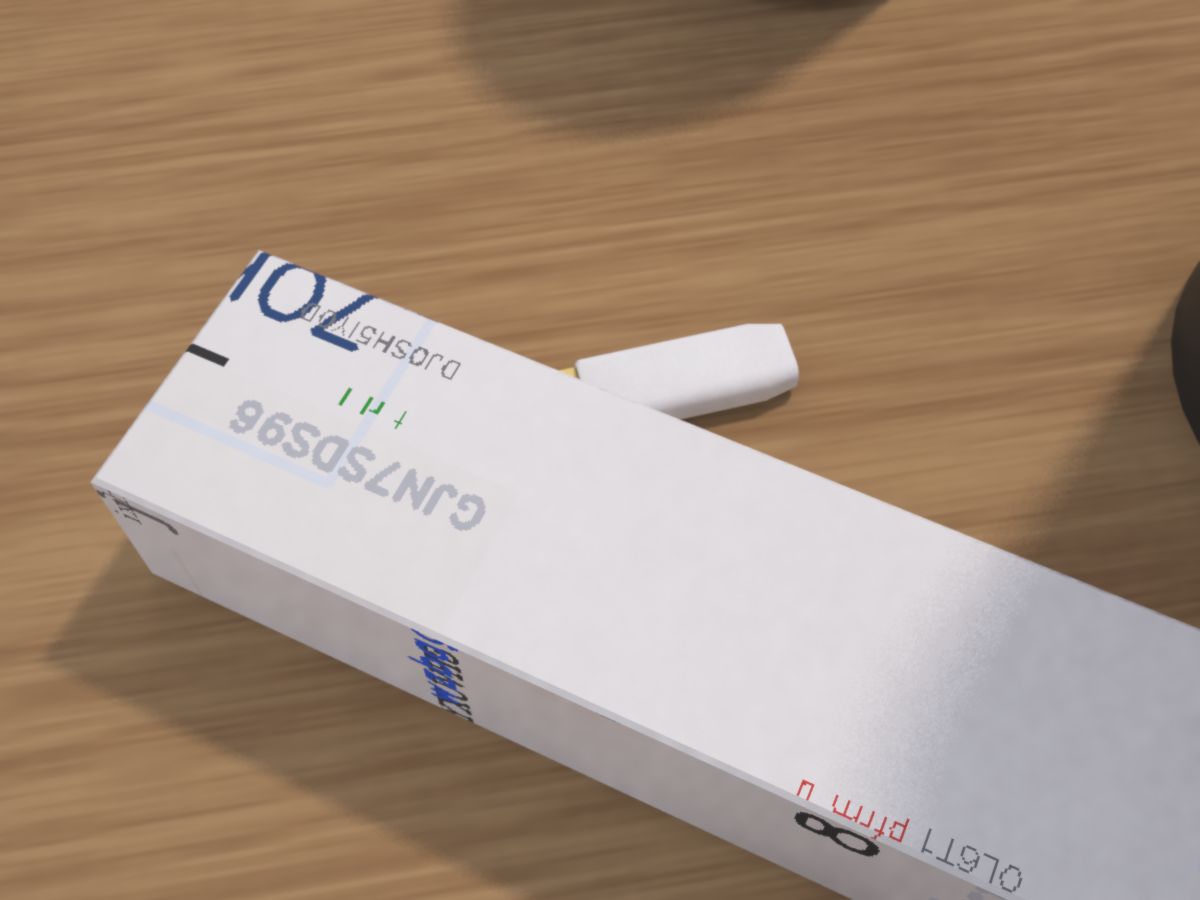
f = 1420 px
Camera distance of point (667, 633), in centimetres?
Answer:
20.3
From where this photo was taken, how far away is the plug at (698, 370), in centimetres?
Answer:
25.6
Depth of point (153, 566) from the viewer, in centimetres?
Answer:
24.1
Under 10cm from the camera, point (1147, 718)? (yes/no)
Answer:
No.
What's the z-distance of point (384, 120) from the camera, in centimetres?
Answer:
29.5
